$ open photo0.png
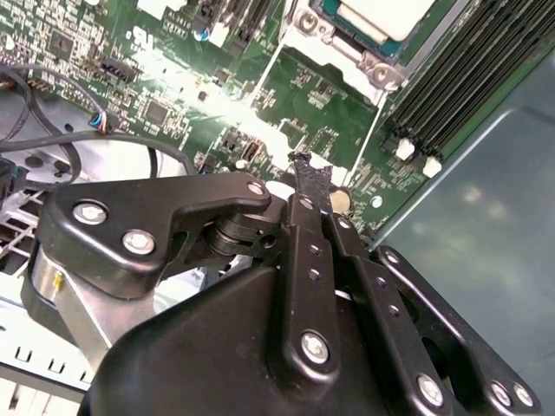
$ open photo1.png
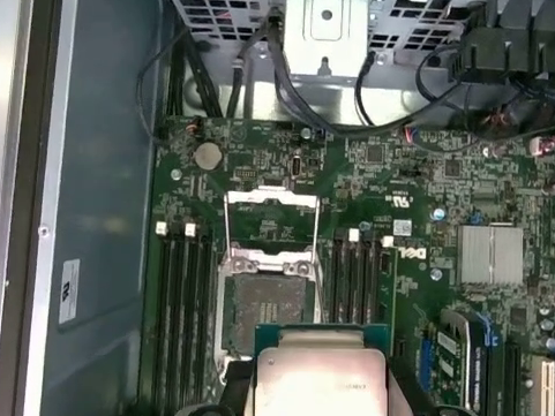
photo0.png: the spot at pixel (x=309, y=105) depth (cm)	19.5
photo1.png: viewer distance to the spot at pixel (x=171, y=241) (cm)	33.5
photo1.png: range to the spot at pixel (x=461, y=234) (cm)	32.5
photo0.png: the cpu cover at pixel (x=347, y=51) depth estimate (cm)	17.3
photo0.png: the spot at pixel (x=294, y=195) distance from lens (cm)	12.8
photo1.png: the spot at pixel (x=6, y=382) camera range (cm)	18.9
